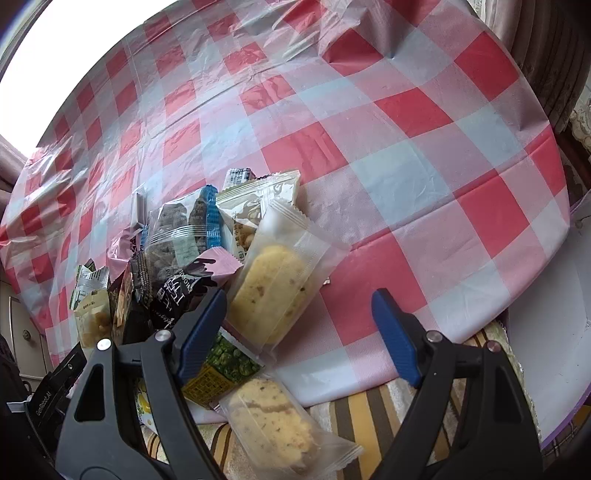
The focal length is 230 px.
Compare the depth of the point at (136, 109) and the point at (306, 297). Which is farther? The point at (136, 109)
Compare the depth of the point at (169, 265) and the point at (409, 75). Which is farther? The point at (409, 75)
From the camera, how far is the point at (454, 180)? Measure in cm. 13.6 cm
